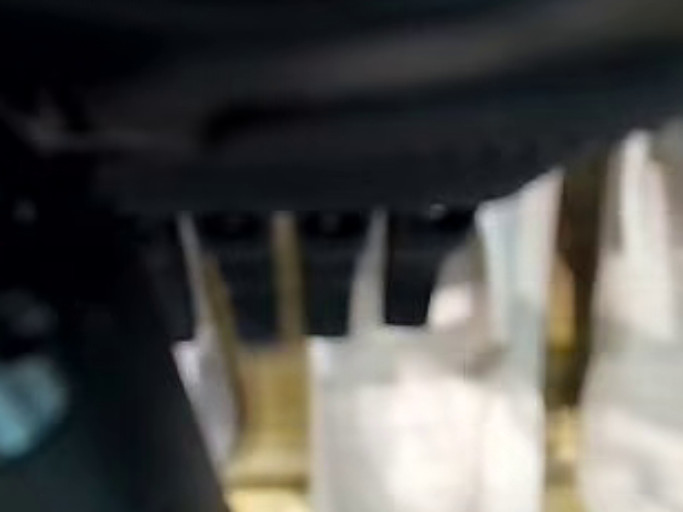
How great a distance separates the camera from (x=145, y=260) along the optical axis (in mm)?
71

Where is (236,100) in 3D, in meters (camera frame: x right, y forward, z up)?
(-0.009, 0.060, 0.013)

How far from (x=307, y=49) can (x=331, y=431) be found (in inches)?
8.02

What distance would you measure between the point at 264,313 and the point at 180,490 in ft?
0.222

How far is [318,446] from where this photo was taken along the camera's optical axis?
24.4cm

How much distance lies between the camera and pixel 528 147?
0.218 ft

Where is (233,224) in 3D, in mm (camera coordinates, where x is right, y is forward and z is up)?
(-15, 97, 4)

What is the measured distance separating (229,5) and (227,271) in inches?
2.70

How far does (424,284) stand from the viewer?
12.1 centimetres

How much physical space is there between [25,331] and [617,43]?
0.055 meters

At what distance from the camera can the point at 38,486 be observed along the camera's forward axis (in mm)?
58

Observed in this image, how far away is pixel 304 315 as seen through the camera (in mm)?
135

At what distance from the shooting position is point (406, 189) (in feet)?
0.238

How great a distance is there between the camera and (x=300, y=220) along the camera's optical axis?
0.328ft

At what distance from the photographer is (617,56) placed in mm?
60

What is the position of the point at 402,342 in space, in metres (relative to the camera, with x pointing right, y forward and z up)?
(0.022, 0.244, -0.031)
